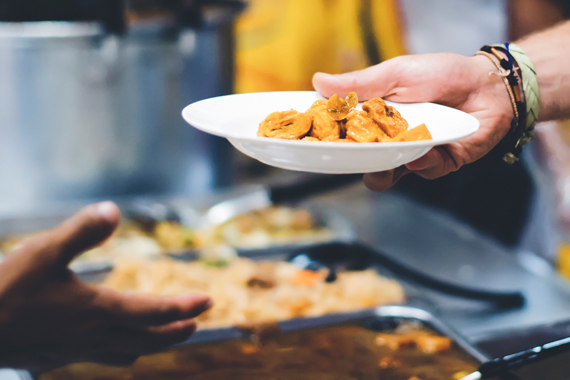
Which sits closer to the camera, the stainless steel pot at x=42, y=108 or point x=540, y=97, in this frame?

Point x=540, y=97.

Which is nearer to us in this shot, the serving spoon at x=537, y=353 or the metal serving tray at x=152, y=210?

The serving spoon.

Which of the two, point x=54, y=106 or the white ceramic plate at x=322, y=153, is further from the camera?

Point x=54, y=106.

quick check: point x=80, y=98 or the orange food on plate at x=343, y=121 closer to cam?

The orange food on plate at x=343, y=121.

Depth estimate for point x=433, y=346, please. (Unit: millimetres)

1108 mm.

